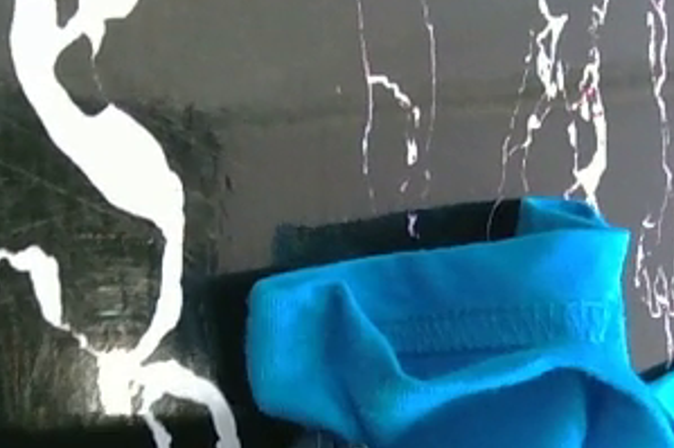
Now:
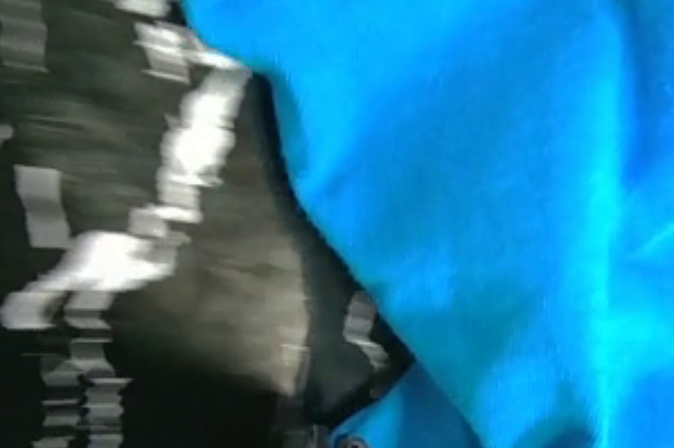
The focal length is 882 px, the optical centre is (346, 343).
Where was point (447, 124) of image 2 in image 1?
out of view
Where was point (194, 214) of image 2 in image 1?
out of view
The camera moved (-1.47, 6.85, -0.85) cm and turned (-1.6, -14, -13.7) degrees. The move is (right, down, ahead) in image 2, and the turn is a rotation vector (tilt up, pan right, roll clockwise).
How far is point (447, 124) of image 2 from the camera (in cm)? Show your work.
Match in image 1: out of view, so can't triangulate
Depth by eye ~ 13.7 cm
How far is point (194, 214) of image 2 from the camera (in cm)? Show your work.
Match in image 1: out of view, so can't triangulate
Depth by eye ~ 13.3 cm
